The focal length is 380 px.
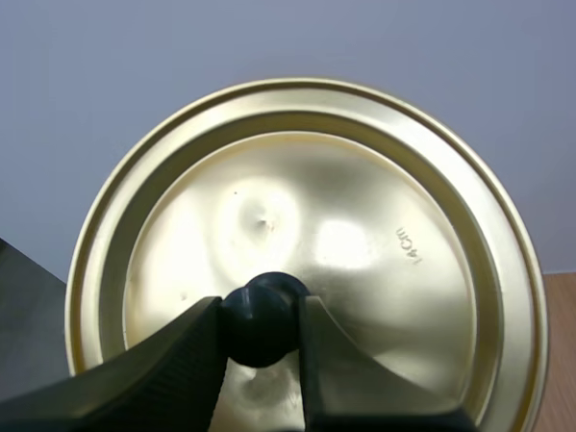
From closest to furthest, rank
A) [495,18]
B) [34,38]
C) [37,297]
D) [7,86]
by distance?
[495,18]
[34,38]
[7,86]
[37,297]

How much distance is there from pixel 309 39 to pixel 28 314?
1.889 m

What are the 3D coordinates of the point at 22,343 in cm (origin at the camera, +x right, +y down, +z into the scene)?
(-107.6, 51.6, 154.3)

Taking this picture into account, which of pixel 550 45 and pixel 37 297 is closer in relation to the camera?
pixel 550 45

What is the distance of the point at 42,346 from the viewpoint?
1.502 m

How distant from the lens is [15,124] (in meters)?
0.294

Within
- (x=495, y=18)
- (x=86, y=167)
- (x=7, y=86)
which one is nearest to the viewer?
(x=495, y=18)

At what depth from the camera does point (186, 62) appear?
24.6cm

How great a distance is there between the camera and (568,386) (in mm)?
343

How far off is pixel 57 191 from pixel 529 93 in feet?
1.319

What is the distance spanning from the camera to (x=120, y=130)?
0.293 m

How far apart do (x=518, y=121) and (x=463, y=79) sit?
2.46 inches

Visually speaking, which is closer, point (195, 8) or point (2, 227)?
point (195, 8)

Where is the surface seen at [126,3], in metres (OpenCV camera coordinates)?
(-0.093, -0.123, 0.219)

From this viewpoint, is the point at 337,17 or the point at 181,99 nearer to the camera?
the point at 337,17

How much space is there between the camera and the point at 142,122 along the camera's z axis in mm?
286

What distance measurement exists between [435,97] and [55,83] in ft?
0.869

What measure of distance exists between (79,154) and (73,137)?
0.061ft

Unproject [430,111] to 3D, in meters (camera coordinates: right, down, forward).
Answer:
(0.103, -0.076, 0.266)

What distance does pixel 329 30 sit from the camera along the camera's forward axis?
0.226 m

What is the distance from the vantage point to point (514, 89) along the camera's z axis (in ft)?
0.821

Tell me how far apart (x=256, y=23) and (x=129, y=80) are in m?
0.098

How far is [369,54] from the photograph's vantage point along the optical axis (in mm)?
236
